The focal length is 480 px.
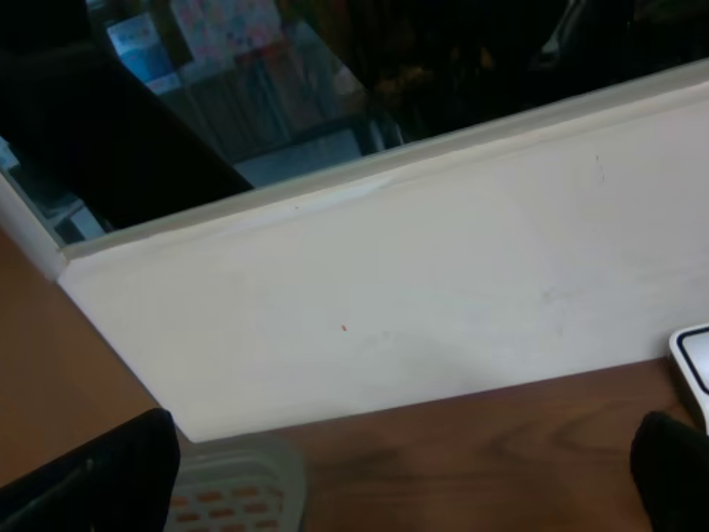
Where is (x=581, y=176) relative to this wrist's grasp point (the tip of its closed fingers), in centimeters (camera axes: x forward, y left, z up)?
(42.3, -24.8, 13.5)

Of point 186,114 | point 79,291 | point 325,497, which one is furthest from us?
point 79,291

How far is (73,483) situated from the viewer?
0.07 metres

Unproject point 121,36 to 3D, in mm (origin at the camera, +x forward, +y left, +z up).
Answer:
(568, 262, 261)

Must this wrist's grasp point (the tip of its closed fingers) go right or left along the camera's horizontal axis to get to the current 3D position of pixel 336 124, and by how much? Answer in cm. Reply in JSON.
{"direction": "left", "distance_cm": 2.9}

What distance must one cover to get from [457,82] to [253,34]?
234mm

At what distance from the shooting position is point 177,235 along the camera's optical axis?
2.094 feet

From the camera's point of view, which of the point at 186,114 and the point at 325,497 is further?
the point at 325,497

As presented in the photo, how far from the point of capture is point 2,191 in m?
0.66

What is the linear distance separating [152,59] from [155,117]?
6.7 centimetres

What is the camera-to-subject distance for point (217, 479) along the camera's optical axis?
1.349ft

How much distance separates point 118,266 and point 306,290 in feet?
0.84

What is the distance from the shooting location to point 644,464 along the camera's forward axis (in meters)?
0.09

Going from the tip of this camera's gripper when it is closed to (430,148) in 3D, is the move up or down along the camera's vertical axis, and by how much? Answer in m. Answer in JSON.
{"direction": "up", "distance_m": 0.171}

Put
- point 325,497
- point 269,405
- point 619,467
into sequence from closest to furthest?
point 619,467 < point 325,497 < point 269,405

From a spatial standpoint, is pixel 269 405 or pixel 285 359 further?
pixel 269 405

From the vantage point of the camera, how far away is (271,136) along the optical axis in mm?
603

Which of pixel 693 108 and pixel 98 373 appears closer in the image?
pixel 693 108

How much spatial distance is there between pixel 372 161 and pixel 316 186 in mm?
74

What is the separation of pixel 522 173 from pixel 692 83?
0.19 metres

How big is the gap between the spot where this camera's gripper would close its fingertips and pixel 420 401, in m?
0.67

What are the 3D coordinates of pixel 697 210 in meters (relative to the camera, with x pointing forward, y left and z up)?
(0.516, -0.398, 0.064)

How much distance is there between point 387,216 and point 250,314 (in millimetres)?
249

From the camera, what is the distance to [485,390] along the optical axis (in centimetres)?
70.1

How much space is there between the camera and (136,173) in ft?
2.15

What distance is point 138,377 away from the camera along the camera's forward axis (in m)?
0.79

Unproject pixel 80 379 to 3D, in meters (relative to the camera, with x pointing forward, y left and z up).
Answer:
(0.698, 0.376, -0.157)
